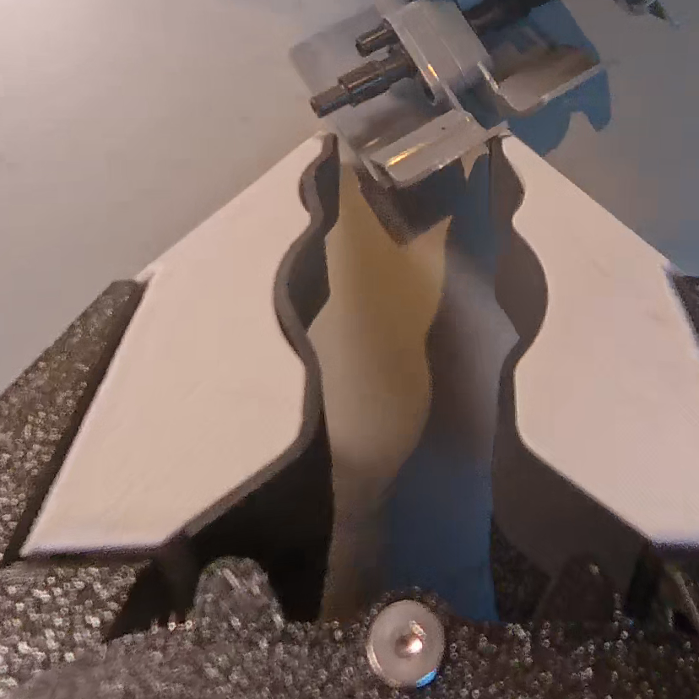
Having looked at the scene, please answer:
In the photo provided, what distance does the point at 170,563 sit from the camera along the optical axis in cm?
7.0

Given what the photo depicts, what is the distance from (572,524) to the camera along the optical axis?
7.2cm

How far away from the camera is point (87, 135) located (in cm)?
15.5

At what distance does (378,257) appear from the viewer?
0.496 feet

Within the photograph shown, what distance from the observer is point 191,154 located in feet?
0.51

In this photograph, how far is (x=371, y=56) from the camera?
153 mm

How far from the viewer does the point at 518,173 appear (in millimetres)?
114

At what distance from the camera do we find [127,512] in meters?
0.07

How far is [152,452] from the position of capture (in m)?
0.08
